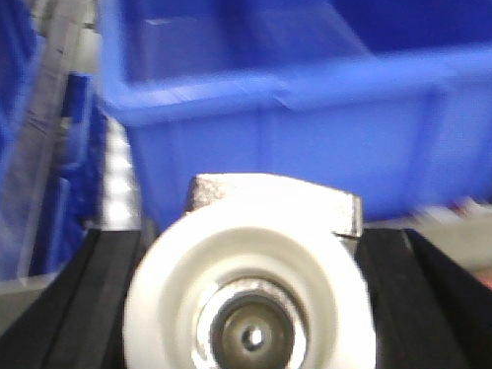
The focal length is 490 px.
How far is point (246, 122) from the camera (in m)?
0.33
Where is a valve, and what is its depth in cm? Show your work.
Pixel: (250, 306)
Edges: (133, 278), (363, 278)
Apparent span = 363 − 133 = 230 px
True span ≈ 4.3 cm
Distance from the camera = focal length × true span / apparent span = 490 × 4.3 / 230 = 9.2 cm
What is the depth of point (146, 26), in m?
0.79
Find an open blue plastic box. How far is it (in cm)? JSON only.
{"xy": [349, 137], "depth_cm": 36.4}
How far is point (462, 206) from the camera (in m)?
0.46
